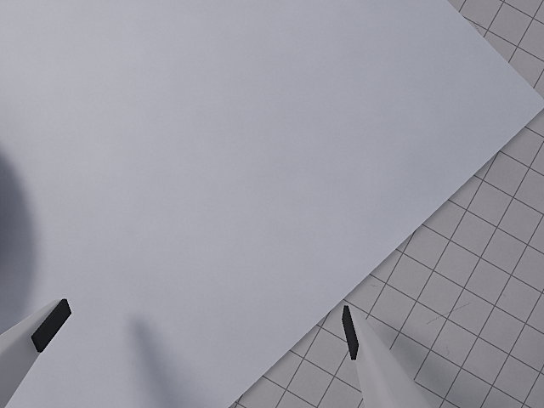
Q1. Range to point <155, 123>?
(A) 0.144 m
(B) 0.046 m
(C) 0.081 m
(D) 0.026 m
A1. A

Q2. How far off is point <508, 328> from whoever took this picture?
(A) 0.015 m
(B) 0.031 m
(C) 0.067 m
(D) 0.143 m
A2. D

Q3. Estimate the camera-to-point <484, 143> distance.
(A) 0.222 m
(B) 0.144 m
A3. B

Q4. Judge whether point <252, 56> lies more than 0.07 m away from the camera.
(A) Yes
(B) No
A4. A

